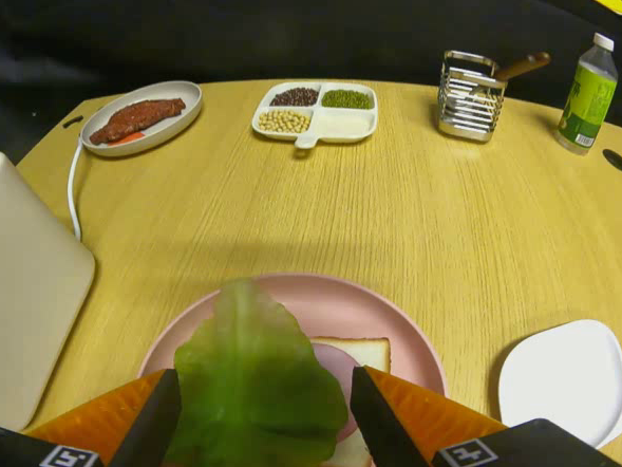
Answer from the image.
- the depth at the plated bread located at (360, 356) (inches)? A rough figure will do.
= 8
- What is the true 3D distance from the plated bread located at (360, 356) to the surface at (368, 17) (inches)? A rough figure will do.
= 23
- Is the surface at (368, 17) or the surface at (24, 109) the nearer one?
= surface at (368, 17)
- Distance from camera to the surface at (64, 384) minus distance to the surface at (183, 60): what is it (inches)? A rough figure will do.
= -14
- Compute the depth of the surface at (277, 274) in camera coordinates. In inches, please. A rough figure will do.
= 10
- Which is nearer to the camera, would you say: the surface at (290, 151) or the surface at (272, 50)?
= surface at (290, 151)
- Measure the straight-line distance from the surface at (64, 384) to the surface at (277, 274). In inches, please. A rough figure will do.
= 9
